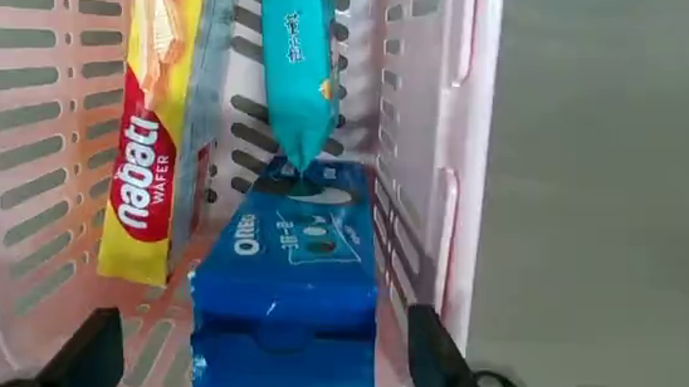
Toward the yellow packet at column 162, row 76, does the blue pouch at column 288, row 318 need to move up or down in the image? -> up
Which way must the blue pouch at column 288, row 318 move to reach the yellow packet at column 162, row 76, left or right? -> left
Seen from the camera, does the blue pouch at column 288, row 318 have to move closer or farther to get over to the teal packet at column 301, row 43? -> farther
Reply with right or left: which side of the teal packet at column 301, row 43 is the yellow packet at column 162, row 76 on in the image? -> left
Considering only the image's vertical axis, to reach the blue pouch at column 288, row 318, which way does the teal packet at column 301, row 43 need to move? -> down
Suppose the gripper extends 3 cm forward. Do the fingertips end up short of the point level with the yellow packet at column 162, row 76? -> yes
